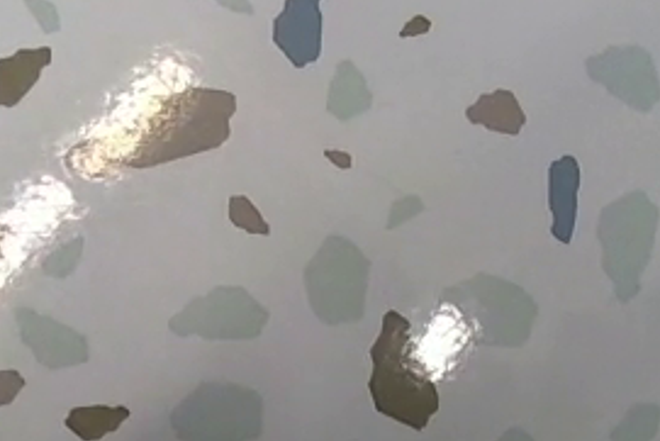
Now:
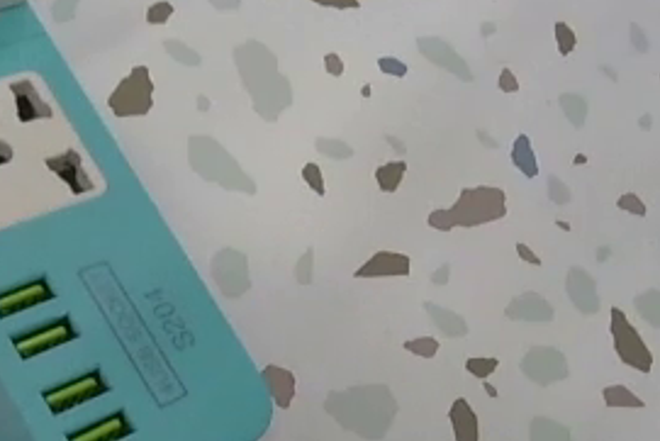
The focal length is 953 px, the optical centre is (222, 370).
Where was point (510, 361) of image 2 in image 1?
[154, 411]
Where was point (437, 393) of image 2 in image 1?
out of view
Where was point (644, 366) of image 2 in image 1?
[417, 418]
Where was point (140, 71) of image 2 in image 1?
out of view
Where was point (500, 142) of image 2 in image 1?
out of view
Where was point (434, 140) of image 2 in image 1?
[123, 1]
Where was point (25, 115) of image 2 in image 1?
out of view
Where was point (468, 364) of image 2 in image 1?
[72, 416]
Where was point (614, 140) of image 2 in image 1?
out of view
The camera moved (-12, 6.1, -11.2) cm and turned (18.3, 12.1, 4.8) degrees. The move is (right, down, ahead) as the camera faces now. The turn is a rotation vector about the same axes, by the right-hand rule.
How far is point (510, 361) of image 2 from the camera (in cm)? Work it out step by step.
Same point in image 1: (154, 411)
Lens distortion: small
Corrected for the turn = (154, 411) rotated by (-18.3, -12.1, -4.8) degrees = (-51, 756)
Parallax in x = -51 − 510 = -561 px
Pixels from centre = -51 − 222 = -273 px
Depth = (focal length × move right − pixels from centre × move ahead) / parallax = (953 × (-12) − (-273) × (-11.2)) / (-561) = (-11436 − 3057.6) / (-561) = -14493.6 / (-561) = 25.8 cm
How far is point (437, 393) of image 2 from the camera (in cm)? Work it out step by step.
Same point in image 1: out of view, so can't triangulate
Depth by eye ≈ 24.6 cm
